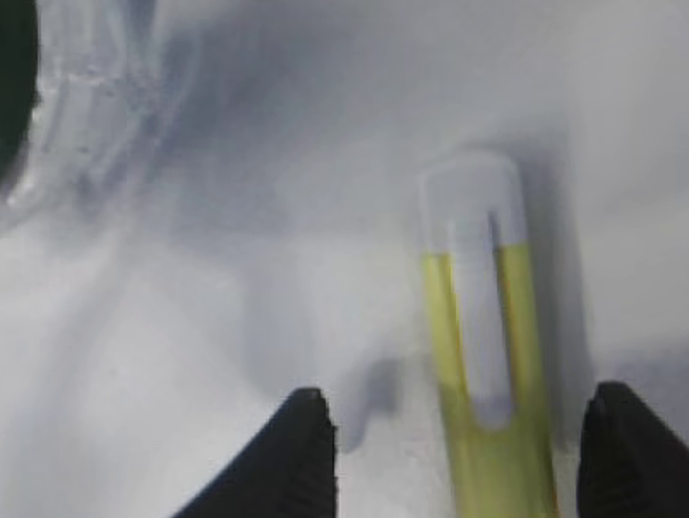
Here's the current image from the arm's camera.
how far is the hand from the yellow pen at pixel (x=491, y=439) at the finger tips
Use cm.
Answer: 0.7 centimetres.
